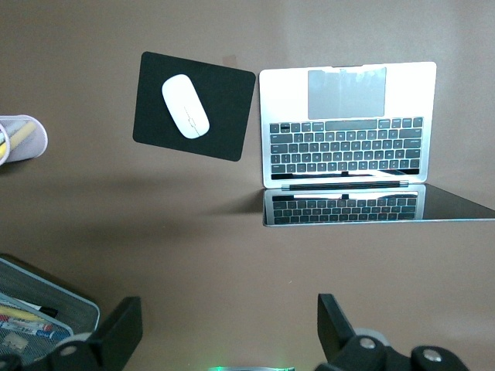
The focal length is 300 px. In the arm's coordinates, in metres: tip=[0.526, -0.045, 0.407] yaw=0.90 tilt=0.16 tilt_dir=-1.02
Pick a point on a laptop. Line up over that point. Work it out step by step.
Laptop: at (346, 131)
Going straight down, the gripper lands at: (256, 169)
Offset right in the picture ~ 0.163 m
Offset up in the picture ~ 0.069 m
Picture right, in the arm's axes = (cos(yaw), sin(yaw)) = (cos(0.90), sin(0.90)) = (0.622, 0.783)
Picture up, in the arm's axes = (-sin(yaw), cos(yaw)) = (-0.783, 0.622)
Move = offset right * picture right + offset up * picture up = 0.163 * (0.622, 0.783) + 0.069 * (-0.783, 0.622) = (0.047, 0.171) m
New position = tip + move = (0.526, -0.045) + (0.047, 0.171) = (0.573, 0.126) m
Distance to move = sqrt(0.047**2 + 0.171**2) = 0.177 m
Lined up already (within 0.02 m)? 0.177 >= 0.02, so no
